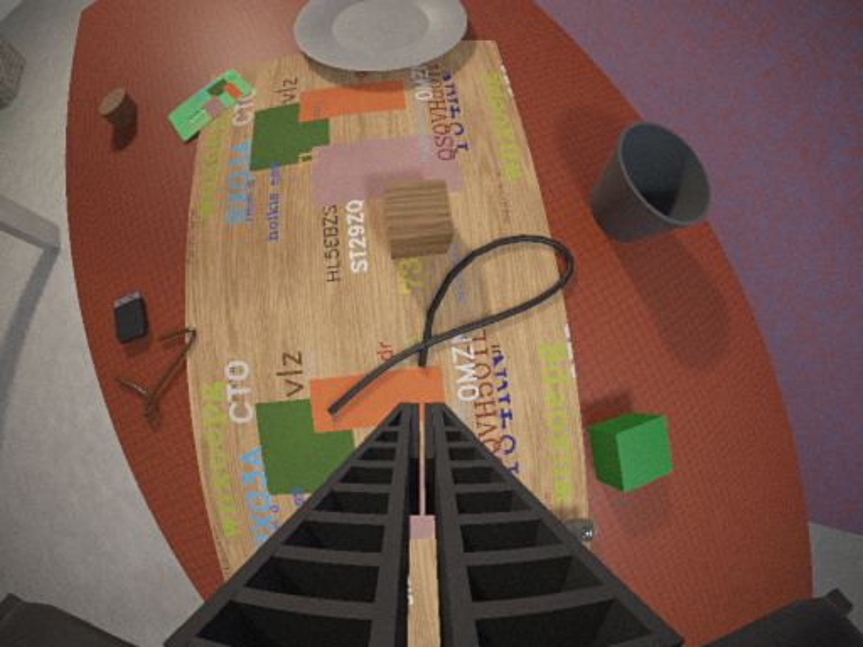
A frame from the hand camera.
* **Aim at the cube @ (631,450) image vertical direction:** down
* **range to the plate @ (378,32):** 0.33 meters
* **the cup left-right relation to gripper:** right
